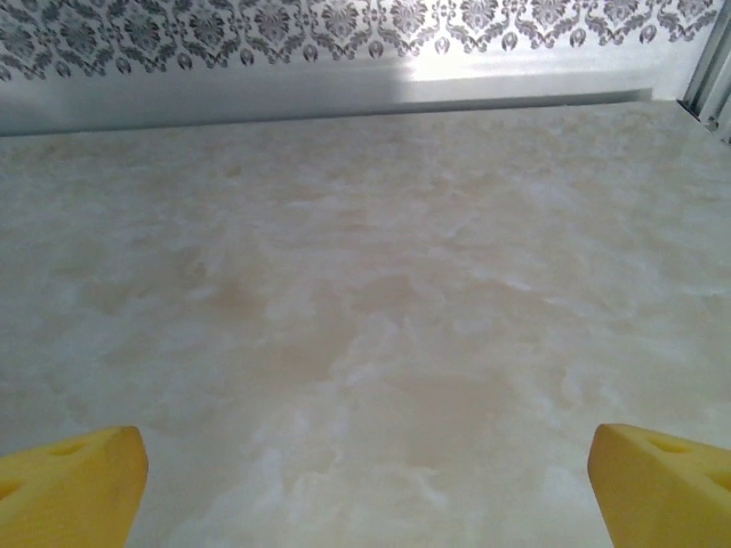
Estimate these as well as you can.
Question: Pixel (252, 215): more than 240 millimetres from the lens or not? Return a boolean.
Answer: true

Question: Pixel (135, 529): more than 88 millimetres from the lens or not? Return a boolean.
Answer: true

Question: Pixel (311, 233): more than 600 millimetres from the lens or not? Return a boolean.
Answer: false

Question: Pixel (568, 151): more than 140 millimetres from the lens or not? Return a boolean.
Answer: true

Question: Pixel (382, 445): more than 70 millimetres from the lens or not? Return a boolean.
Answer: true

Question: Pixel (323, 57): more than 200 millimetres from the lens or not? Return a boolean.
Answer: true

